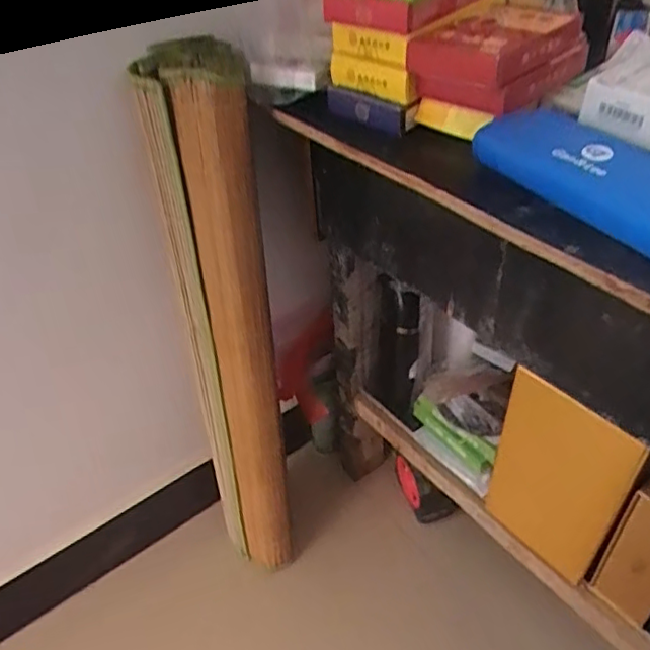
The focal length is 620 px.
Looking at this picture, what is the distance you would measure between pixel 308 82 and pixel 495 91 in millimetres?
201

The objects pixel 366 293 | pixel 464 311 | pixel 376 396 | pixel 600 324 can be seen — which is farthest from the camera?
pixel 376 396

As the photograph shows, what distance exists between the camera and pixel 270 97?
645mm

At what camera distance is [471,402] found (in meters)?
0.797

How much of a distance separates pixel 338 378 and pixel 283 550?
302 mm

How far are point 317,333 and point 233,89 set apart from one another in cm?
43.6

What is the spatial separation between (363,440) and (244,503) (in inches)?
9.83

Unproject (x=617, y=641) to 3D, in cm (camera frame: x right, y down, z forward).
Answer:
(32.8, 35.6, 69.8)

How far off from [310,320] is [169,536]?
0.464 meters

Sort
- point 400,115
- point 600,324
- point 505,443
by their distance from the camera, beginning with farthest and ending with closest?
1. point 505,443
2. point 400,115
3. point 600,324

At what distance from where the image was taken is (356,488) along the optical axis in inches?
44.73

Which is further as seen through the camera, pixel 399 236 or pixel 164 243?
pixel 164 243

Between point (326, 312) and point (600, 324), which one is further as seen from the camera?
point (326, 312)

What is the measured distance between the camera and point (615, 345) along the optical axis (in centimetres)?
49.5

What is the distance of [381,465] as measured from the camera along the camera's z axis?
114.5 centimetres

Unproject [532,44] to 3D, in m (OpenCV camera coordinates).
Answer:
(0.164, -0.223, 0.492)

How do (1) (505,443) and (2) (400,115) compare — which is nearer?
(2) (400,115)

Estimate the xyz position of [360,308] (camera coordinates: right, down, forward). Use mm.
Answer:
(50, -23, 868)

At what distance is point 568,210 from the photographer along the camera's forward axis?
44.5 centimetres

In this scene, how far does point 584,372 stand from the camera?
0.538 meters

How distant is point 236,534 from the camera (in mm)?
1016

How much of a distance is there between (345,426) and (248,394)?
0.279m

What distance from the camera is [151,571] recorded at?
1.042 m
